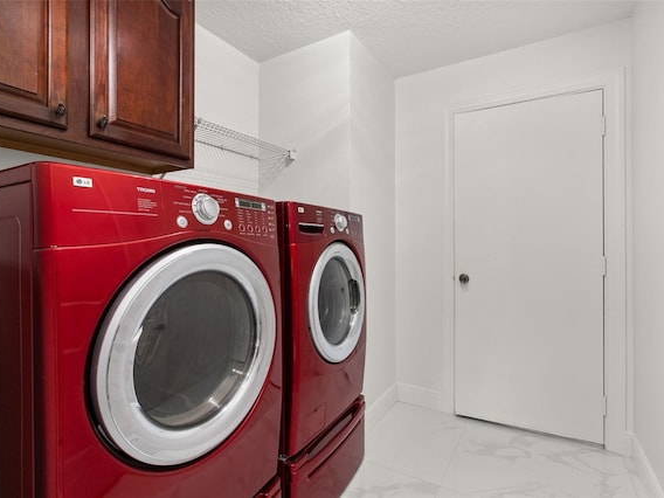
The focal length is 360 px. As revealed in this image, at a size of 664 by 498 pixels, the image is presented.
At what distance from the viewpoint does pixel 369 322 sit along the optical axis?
7.45 feet

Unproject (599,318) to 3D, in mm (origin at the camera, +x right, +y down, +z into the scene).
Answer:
(1530, 397, 2024)

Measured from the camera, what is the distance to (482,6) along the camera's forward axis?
73.8 inches

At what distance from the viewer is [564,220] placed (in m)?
2.10

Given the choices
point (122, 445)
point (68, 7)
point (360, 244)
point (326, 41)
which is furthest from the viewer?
point (326, 41)

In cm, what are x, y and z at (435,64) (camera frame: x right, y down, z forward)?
(71, -126, 244)

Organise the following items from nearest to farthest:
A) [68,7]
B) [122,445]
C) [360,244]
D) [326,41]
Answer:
[122,445] < [68,7] < [360,244] < [326,41]

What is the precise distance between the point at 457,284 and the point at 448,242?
293mm

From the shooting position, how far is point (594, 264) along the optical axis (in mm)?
2030

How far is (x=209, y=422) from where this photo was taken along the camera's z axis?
982 millimetres

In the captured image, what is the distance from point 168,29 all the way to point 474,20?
5.23 feet

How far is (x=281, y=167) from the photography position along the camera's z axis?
2.32 metres

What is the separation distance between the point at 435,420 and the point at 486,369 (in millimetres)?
475

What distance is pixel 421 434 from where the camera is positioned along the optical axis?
218cm

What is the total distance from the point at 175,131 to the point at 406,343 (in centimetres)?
200

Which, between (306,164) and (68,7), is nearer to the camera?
(68,7)

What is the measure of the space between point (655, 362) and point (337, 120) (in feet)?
6.47

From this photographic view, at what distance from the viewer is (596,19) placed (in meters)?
1.96

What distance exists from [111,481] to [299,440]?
2.38 ft

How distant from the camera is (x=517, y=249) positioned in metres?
2.23

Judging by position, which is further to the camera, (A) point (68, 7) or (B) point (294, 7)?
(B) point (294, 7)

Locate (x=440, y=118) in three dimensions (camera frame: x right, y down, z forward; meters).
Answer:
(0.75, -0.90, 2.46)

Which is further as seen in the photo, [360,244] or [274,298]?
[360,244]
